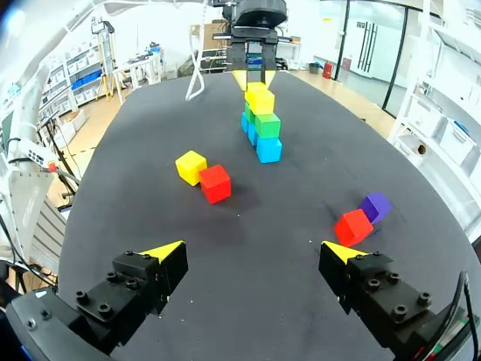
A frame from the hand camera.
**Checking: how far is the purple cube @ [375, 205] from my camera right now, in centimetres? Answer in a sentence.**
The distance from the camera to the purple cube @ [375, 205] is 19.6 cm.

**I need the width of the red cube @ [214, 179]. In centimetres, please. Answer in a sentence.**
The real-world width of the red cube @ [214, 179] is close to 3.4 cm.

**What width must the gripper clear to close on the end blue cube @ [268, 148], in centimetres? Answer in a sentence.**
The estimated width of the end blue cube @ [268, 148] is 3.6 cm.

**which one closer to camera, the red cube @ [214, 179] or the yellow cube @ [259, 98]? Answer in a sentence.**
Comparing the red cube @ [214, 179] and the yellow cube @ [259, 98], the smaller distance from the camera belongs to the red cube.

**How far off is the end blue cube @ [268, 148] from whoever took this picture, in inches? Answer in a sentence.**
The end blue cube @ [268, 148] lies at roughly 10.4 in from the camera.

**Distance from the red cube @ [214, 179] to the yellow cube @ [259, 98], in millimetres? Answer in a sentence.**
The segment joining the yellow cube @ [259, 98] and the red cube @ [214, 179] has a length of 133 mm.

